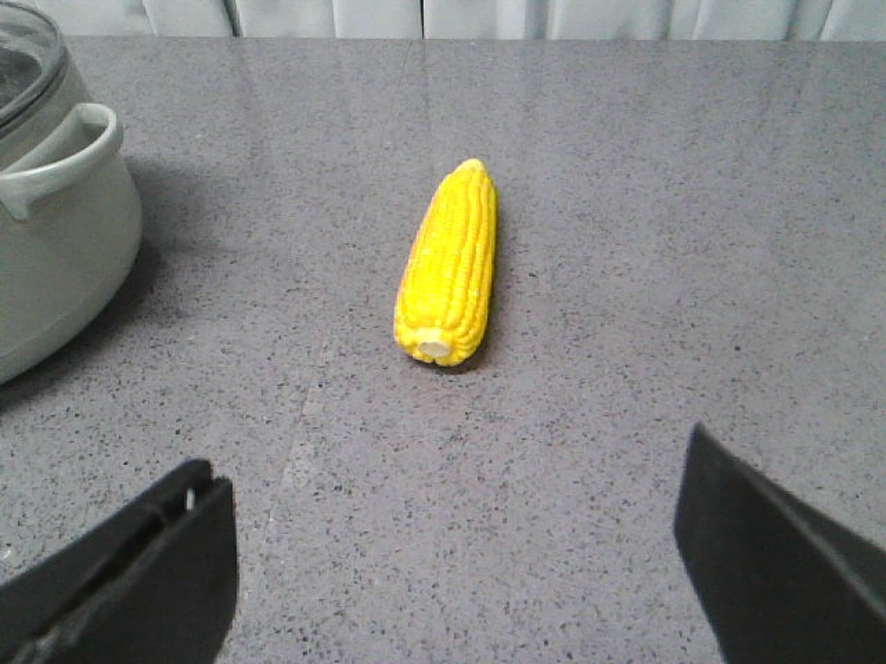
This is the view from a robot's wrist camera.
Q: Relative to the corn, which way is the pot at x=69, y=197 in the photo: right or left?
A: left
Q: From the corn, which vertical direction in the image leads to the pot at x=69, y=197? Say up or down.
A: up
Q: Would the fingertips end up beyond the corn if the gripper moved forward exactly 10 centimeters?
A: nope
